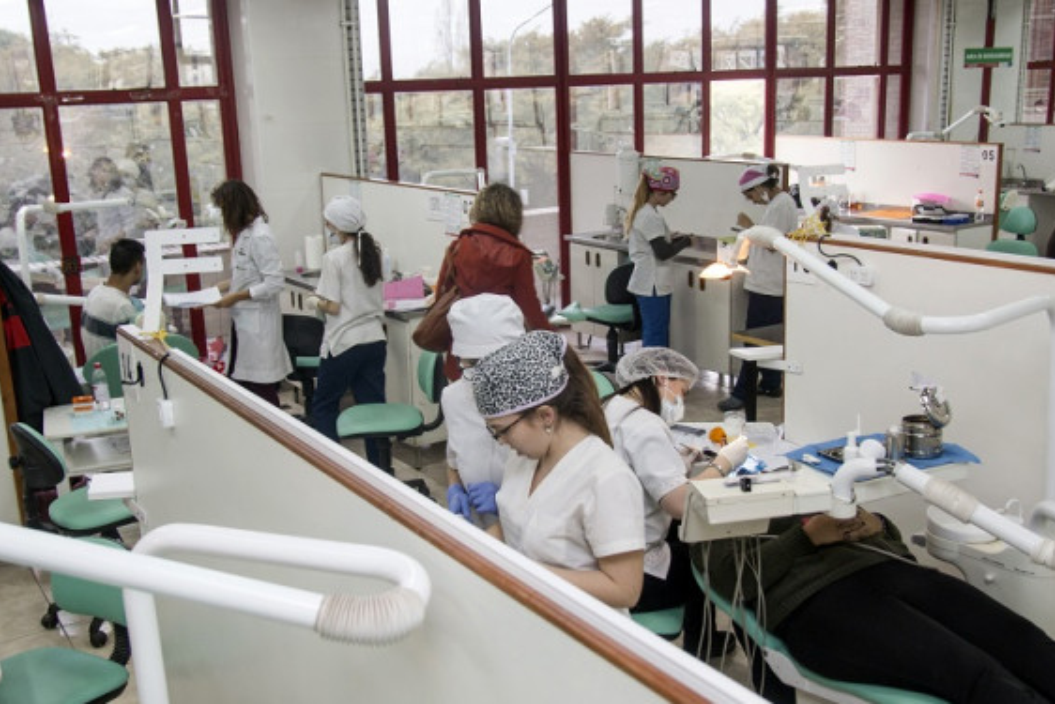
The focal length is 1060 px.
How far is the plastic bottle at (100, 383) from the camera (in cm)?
426.6
